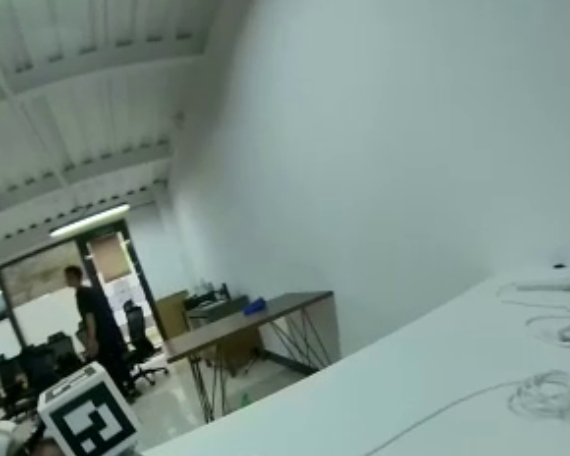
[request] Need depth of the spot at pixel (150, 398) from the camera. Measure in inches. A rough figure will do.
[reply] It's roughly 102in from the lens.
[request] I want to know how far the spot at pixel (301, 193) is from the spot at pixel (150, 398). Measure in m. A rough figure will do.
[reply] The distance is about 2.59m.
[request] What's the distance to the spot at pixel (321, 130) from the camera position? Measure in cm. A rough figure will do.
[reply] The camera is 145cm from the spot at pixel (321, 130).
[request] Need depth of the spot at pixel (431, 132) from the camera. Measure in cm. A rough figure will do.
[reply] Around 98cm.
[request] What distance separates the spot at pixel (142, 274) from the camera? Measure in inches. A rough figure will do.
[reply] 162in from the camera.
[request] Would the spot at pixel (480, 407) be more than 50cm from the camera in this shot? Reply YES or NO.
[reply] NO.
